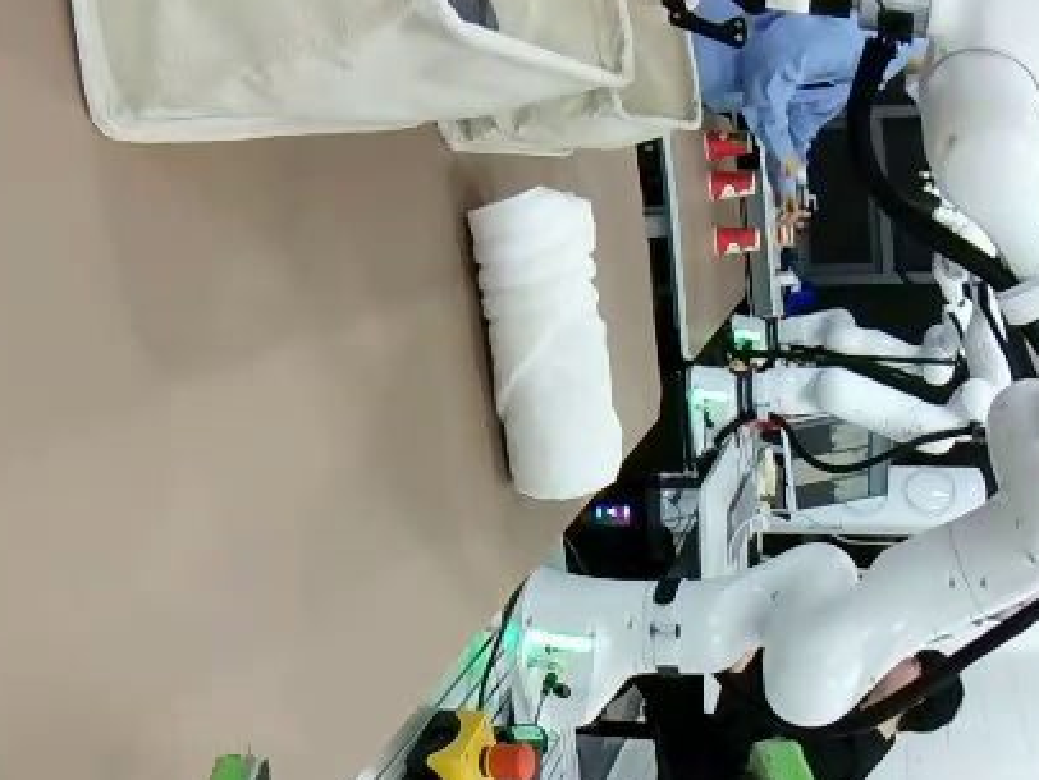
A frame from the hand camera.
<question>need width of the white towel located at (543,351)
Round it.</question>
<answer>About 8 centimeters across.</answer>
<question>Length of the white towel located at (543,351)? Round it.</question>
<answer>About 21 centimeters, I think.</answer>
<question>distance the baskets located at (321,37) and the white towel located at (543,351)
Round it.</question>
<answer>I get 35 centimeters.</answer>
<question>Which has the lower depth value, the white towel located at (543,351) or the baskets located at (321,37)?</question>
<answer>Looks like the baskets.</answer>
